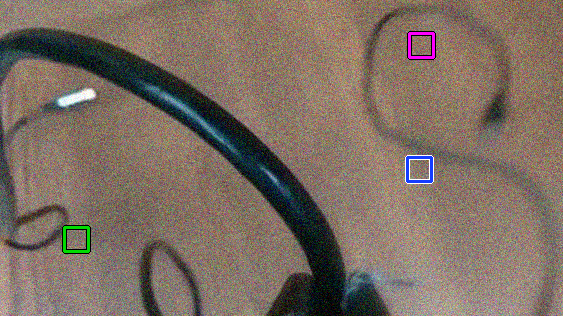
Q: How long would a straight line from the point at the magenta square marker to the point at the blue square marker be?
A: The distance separating the point at the magenta square marker and the point at the blue square marker is roughly 5.1 inches.
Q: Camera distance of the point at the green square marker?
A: The camera is separated from the point at the green square marker by 21.3 inches.
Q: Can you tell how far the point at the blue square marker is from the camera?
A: Seen from the camera, the point at the blue square marker lies at a depth of 22.0 inches.
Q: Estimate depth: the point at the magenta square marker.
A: In this image, the depth of the point at the magenta square marker is roughly 23.5 inches.
